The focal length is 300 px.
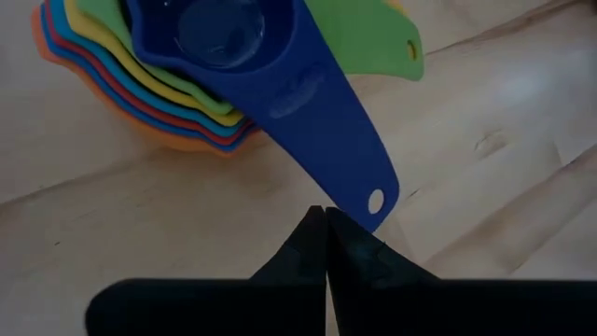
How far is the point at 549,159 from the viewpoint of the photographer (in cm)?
26.9

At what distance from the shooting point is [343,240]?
0.257 feet

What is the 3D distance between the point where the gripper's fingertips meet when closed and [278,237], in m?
0.068

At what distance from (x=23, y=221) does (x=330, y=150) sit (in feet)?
0.447

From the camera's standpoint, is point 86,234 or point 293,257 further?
point 86,234

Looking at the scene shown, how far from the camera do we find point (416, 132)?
21.4cm

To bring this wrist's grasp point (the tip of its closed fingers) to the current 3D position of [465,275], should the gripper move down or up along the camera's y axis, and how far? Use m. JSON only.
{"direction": "down", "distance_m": 0.058}

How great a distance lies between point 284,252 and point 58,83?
141mm

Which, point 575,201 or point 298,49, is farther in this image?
point 575,201

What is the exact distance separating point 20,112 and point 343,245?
153 millimetres

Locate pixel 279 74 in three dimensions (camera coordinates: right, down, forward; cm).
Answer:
(-0.7, -3.1, 9.7)

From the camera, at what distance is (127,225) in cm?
14.4

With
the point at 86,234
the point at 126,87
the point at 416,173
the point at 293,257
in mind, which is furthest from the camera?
the point at 416,173

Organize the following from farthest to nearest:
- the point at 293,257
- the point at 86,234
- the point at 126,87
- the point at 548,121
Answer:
1. the point at 548,121
2. the point at 86,234
3. the point at 126,87
4. the point at 293,257

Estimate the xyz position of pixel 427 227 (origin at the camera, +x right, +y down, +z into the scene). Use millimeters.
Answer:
(89, 39, 211)

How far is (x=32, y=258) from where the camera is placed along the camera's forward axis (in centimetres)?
13.0

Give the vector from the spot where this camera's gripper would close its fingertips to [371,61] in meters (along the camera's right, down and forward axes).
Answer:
(0.019, -0.064, 0.013)

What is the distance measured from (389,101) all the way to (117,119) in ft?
0.539

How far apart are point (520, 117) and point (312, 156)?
0.798 feet

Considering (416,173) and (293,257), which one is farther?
(416,173)

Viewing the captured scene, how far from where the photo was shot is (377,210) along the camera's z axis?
0.409 feet

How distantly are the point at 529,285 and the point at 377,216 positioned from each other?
8.9 cm

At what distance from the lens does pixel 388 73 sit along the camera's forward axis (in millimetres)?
129

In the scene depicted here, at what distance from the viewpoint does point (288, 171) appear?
0.580 ft

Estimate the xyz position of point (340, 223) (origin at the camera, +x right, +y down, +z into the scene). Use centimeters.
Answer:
(1.2, 1.6, 9.0)

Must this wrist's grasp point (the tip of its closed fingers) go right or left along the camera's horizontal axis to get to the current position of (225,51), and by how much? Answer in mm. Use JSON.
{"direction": "left", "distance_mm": 34}

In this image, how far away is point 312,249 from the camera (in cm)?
7.2
